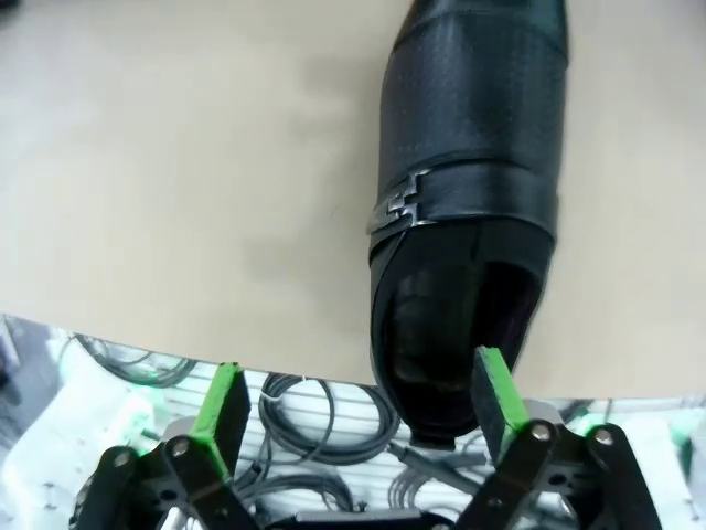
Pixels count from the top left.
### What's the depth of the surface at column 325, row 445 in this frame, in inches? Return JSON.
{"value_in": 20.7}

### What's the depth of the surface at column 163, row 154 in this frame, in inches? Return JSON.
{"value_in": 9.3}

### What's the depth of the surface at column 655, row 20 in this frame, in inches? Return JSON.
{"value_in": 6.2}

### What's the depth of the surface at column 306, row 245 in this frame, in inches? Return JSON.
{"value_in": 10.0}

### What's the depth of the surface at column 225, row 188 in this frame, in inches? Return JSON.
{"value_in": 9.6}

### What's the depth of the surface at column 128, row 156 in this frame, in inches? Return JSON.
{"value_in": 9.5}

